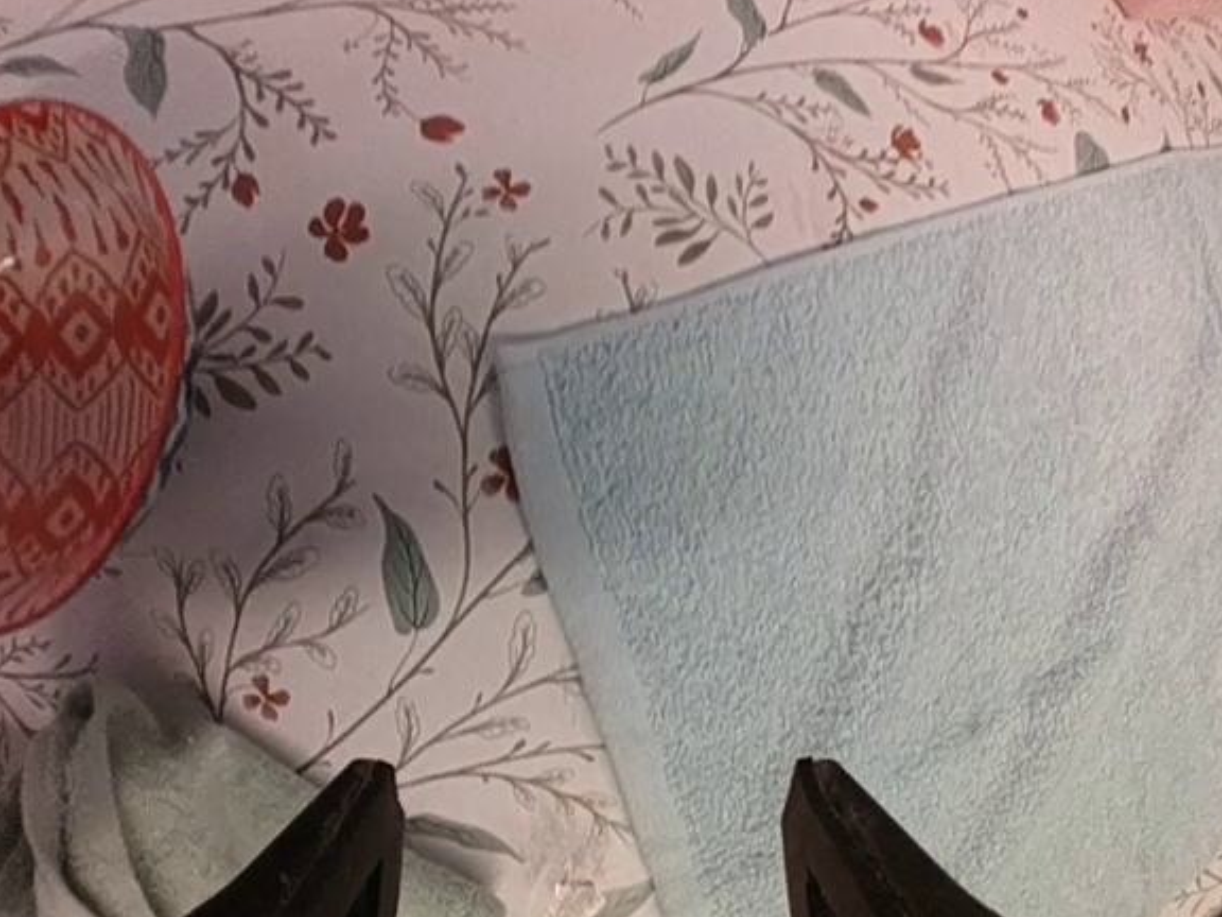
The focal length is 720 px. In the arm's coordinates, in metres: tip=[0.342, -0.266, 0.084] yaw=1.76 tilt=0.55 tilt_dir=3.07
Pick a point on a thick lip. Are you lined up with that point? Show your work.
Thick lip: at (58, 595)
Spot straight below the gripper: (544, 664)
Offset right in the image ~ -0.102 m
Offset up in the image ~ 0.022 m
Image right, in the arm's axes = (cos(yaw), sin(yaw)) = (cos(1.76), sin(1.76)) = (-0.188, 0.982)
Image up, in the arm's axes = (-sin(yaw), cos(yaw)) = (-0.982, -0.188)
Move = offset right * image right + offset up * image up = -0.102 * (-0.188, 0.982) + 0.022 * (-0.982, -0.188) = (-0.002, -0.104) m
Goal = tip + move = (0.342, -0.266) + (-0.002, -0.104) = (0.340, -0.370) m
Distance to move = sqrt((-0.002)**2 + (-0.104)**2) = 0.104 m
Lined up (within 0.02 m)? 0.104 >= 0.02, so no
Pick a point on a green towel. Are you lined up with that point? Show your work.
Green towel: at (138, 807)
Spot straight below the gripper: (544, 664)
Offset right in the image ~ -0.091 m
Offset up in the image ~ -0.024 m
Image right, in the arm's axes = (cos(yaw), sin(yaw)) = (cos(1.76), sin(1.76)) = (-0.188, 0.982)
Image up, in the arm's axes = (-sin(yaw), cos(yaw)) = (-0.982, -0.188)
Move = offset right * image right + offset up * image up = -0.091 * (-0.188, 0.982) + (-0.024) * (-0.982, -0.188) = (0.041, -0.085) m
Goal = tip + move = (0.342, -0.266) + (0.041, -0.085) = (0.383, -0.351) m
Distance to move = sqrt(0.041**2 + (-0.085)**2) = 0.094 m
Lined up (within 0.02 m)? 0.094 >= 0.02, so no
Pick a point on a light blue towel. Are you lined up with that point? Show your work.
Light blue towel: at (911, 504)
Spot straight below the gripper: (544, 664)
Offset right in the image ~ 0.105 m
Offset up in the image ~ 0.038 m
Image right, in the arm's axes = (cos(yaw), sin(yaw)) = (cos(1.76), sin(1.76)) = (-0.188, 0.982)
Image up, in the arm's axes = (-sin(yaw), cos(yaw)) = (-0.982, -0.188)
Move = offset right * image right + offset up * image up = 0.105 * (-0.188, 0.982) + 0.038 * (-0.982, -0.188) = (-0.057, 0.096) m
Goal = tip + move = (0.342, -0.266) + (-0.057, 0.096) = (0.285, -0.170) m
Distance to move = sqrt((-0.057)**2 + 0.096**2) = 0.112 m
Lined up (within 0.02 m)? 0.112 >= 0.02, so no
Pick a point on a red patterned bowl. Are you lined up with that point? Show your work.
Red patterned bowl: at (54, 323)
Spot straight below the gripper: (544, 664)
Offset right in the image ~ -0.133 m
Offset up in the image ~ 0.087 m
Image right, in the arm's axes = (cos(yaw), sin(yaw)) = (cos(1.76), sin(1.76)) = (-0.188, 0.982)
Image up, in the arm's axes = (-sin(yaw), cos(yaw)) = (-0.982, -0.188)
Move = offset right * image right + offset up * image up = -0.133 * (-0.188, 0.982) + 0.087 * (-0.982, -0.188) = (-0.060, -0.147) m
Goal = tip + move = (0.342, -0.266) + (-0.060, -0.147) = (0.282, -0.413) m
Distance to move = sqrt((-0.060)**2 + (-0.147)**2) = 0.159 m
Lined up (within 0.02 m)? 0.159 >= 0.02, so no
